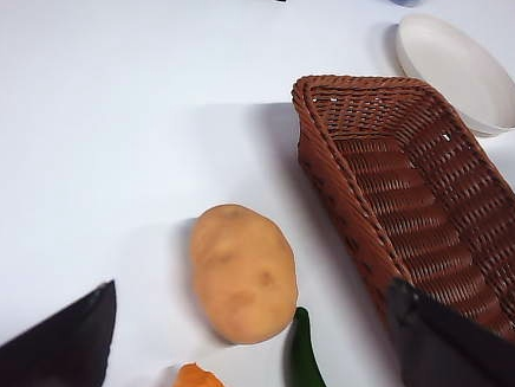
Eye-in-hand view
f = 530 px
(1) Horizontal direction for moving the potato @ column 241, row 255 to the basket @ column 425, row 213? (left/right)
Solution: Right
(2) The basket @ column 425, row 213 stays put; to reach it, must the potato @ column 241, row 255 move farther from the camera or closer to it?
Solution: Farther
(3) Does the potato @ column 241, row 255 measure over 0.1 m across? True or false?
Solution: False
